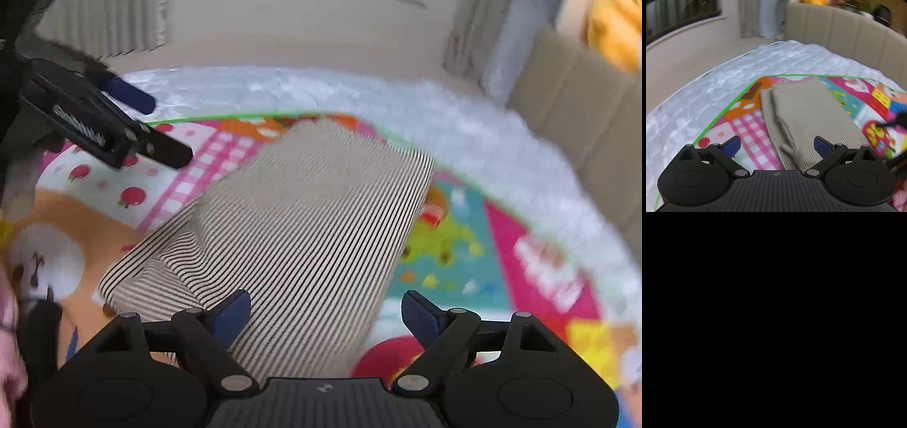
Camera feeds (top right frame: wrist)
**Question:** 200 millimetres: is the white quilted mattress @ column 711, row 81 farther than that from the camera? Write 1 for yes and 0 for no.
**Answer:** 1

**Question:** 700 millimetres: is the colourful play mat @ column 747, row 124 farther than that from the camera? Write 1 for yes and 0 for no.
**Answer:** 0

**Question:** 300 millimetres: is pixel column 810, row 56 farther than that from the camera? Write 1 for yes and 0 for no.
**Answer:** 1

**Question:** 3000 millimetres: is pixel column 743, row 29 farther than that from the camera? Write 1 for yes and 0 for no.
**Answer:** 0

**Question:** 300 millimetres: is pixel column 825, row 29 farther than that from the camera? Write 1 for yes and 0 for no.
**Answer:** 1

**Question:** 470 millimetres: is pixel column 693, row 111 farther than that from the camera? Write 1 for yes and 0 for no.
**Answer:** 0

